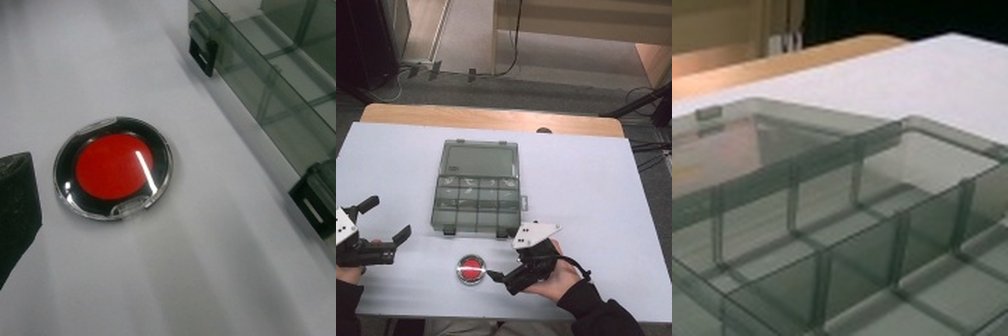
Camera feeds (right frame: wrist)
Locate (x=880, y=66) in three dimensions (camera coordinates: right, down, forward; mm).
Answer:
(33, -92, 605)

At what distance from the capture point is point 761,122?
1.505 ft

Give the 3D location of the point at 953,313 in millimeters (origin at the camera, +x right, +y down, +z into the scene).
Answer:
(47, 62, 283)

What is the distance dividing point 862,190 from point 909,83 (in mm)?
220

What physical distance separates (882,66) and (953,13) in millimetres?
624

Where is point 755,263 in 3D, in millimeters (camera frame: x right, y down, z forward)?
(-40, 45, 300)

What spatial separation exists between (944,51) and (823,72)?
0.459 feet

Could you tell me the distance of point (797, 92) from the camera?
0.529 m

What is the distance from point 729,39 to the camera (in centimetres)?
180.5

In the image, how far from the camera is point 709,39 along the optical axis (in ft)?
5.776

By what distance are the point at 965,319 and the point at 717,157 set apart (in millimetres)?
189

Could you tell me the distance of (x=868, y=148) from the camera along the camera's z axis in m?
0.362

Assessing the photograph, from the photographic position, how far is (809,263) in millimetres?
241

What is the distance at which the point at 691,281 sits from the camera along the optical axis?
8.53 inches

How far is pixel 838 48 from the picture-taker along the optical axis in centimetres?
75.5

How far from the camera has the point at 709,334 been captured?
0.224m
